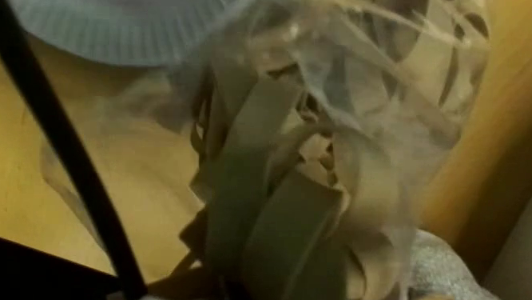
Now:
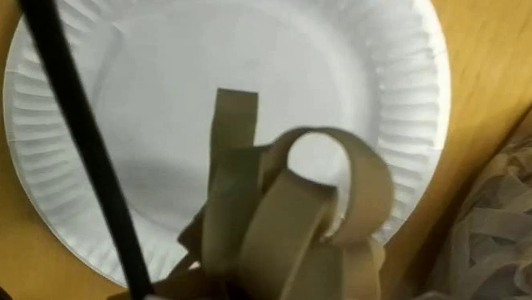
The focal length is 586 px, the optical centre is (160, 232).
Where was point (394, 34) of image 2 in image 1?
out of view
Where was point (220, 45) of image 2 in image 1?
out of view
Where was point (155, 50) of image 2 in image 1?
out of view
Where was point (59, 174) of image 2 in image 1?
out of view
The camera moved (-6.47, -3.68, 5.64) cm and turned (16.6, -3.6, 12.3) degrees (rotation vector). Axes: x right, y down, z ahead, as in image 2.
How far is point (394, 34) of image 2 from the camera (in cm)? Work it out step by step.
Same point in image 1: out of view, so can't triangulate
Estimated depth ≈ 28.8 cm
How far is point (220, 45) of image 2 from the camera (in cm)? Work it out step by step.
Same point in image 1: out of view, so can't triangulate
Estimated depth ≈ 30.7 cm
